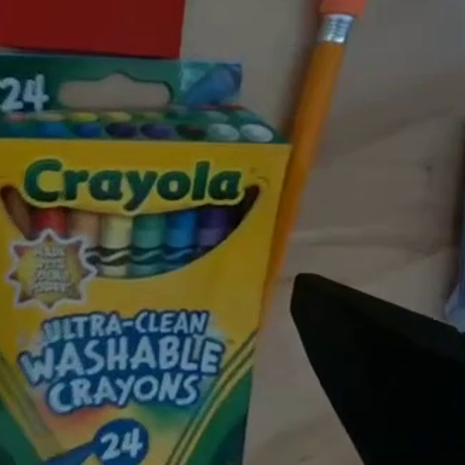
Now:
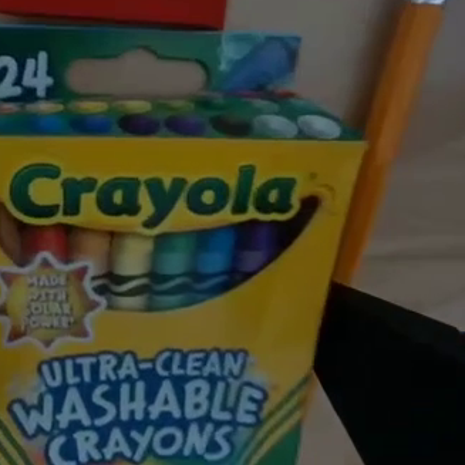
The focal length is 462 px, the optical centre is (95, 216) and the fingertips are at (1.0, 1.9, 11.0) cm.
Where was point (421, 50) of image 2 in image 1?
[329, 77]
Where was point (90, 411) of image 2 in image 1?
[83, 362]
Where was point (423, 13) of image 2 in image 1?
[329, 49]
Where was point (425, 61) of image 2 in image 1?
[333, 86]
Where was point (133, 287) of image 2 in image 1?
[117, 258]
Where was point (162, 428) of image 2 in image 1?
[141, 377]
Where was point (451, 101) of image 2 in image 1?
[358, 116]
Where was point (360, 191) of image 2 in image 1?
[288, 182]
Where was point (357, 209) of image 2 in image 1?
[286, 200]
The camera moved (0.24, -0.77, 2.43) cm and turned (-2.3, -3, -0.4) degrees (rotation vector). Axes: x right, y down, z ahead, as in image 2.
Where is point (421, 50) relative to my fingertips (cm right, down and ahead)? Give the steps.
In image 1: (329, 77)
Lens distortion: small
With the camera's turn undone = (329, 77) rotated by (2.3, 3, 0.4) degrees = (365, 54)
Parallax in x = 365 - 421 = -56 px
Pixels from centre = 365 - 95 = 270 px
Depth = (focal length * move right - pixels from centre * move ahead) / parallax = (462 * 0.24 - 270 * 2.43) / (-56) = (110.88 - 656.1) / (-56) = -545.22 / (-56) = 9.7 cm
Right of the camera = (x - centre x) * depth / focal length = (421 - 95) * 9.7 / 462 = 6.8 cm
Down from the camera = (y - centre y) * depth / focal length = (50 - 216) * 9.7 / 462 = -3.5 cm
Offset = (right, down, depth) - fingertips = (6.8, -3.5, 9.7) - (1.0, 1.9, 11.0) = (5.8, -5.4, -1.3) cm
Would closing now pinch that exact spot? no
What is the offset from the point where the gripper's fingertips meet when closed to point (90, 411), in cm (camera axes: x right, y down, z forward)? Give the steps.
In image 1: (83, 362)
Lens distortion: small
With the camera's turn undone = (83, 362) rotated by (2.3, 3, 0.4) degrees = (106, 342)
Parallax in y = 342 - 411 = -69 px
Pixels from centre = 342 - 216 = 126 px
Depth = (focal length * move down - pixels from centre * move ahead) / parallax = (462 * (-0.77) - 126 * 2.43) / (-69) = (-355.74 - 306.18) / (-69) = -661.92 / (-69) = 9.6 cm
Right of the camera = (x - centre x) * depth / focal length = (90 - 95) * 9.6 / 462 = -0.1 cm
Down from the camera = (y - centre y) * depth / focal length = (411 - 216) * 9.6 / 462 = 4.1 cm
Offset = (right, down, depth) - fingertips = (-0.1, 4.1, 9.6) - (1.0, 1.9, 11.0) = (-1.1, 2.2, -1.4) cm
Would closing now pinch that exact spot? maybe
